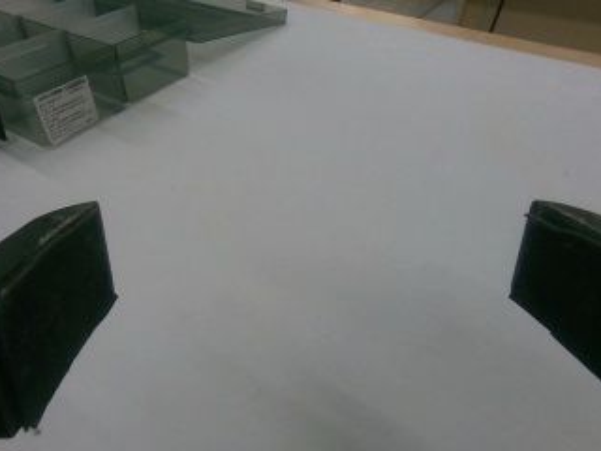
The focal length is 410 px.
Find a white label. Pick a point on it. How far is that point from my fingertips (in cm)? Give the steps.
Where the fingertips would meet: pixel (315, 249), depth ≈ 11.2 cm
White label: pixel (62, 104), depth ≈ 22.8 cm
Forward = object depth − fingertip depth = 22.8 − 11.2 = 11.6 cm
Right of the fingertips ≈ -13.2 cm
Down from the fingertips ≈ -7.4 cm
Straight-line distance = √(forward² + right² + down²) = √(11.6² + (-13.2)² + (-7.4)²) = 19.1 cm
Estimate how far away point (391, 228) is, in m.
0.196
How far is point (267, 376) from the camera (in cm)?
14.2
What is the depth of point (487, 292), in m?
0.169
